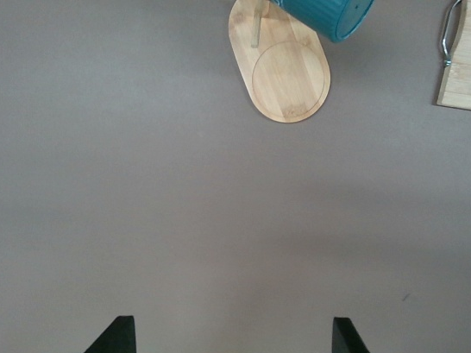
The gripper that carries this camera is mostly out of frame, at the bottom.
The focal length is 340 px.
Give me the side offset to the dark teal cup, measured from the fingertips.
(A) left 0.08 metres
(B) right 0.08 metres
-> B
depth from camera for the dark teal cup
(A) 1.46 metres
(B) 0.68 metres
(C) 0.31 metres
(D) 0.15 metres
-> C
Please tell me how far I should go up or down in the gripper frame to center on the dark teal cup.
(A) down 0.23 metres
(B) up 0.23 metres
-> B
